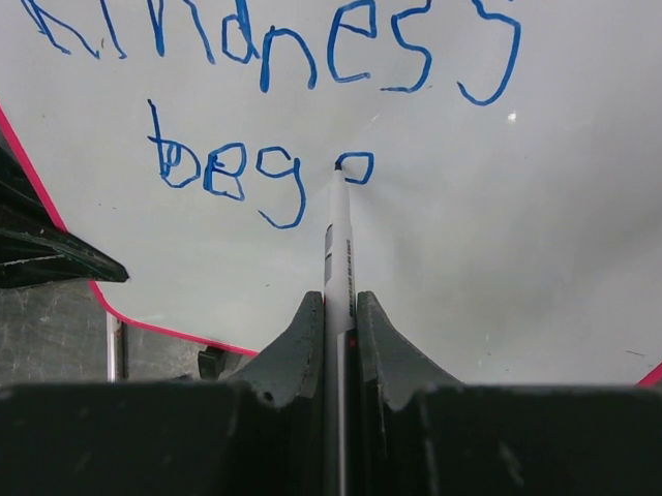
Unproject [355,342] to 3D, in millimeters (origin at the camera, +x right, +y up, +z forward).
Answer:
(5, -20, 93)

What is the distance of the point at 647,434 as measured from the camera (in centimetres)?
3.0

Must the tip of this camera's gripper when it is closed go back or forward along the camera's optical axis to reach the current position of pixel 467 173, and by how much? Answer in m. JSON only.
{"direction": "forward", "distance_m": 0.021}

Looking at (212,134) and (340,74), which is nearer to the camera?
(340,74)

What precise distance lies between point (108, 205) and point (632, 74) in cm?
24.2

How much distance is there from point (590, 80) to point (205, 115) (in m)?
0.140

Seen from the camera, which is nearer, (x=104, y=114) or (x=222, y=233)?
(x=104, y=114)

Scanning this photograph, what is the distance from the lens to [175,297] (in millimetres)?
296

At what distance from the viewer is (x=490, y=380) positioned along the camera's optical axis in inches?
10.56

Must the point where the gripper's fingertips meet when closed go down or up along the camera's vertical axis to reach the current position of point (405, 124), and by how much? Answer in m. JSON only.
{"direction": "up", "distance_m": 0.063}

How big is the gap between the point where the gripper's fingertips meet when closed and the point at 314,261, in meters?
0.085

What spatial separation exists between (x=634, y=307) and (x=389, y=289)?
0.114 meters

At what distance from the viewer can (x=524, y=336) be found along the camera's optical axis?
231mm

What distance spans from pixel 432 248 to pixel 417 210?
0.077 ft

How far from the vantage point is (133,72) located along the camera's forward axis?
17.8 centimetres

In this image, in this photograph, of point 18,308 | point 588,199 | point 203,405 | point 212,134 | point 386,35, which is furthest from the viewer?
point 18,308

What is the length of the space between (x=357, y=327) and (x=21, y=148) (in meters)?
0.217

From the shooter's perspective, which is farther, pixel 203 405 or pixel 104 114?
pixel 104 114

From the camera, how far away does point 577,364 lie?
23.6 centimetres

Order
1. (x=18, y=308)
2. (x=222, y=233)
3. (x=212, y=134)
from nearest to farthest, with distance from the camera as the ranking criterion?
1. (x=212, y=134)
2. (x=222, y=233)
3. (x=18, y=308)

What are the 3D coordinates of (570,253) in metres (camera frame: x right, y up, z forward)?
(0.102, -0.002, 0.186)

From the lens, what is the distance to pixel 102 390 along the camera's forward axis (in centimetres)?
3.3

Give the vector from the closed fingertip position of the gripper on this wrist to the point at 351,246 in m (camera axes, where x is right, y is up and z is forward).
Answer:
(0.002, 0.018, 0.003)

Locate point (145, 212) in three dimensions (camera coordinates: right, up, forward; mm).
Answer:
(-98, 19, 241)

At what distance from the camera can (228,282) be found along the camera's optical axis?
0.267m

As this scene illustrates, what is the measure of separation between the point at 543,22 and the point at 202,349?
0.311m

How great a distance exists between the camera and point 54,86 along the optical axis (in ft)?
0.636
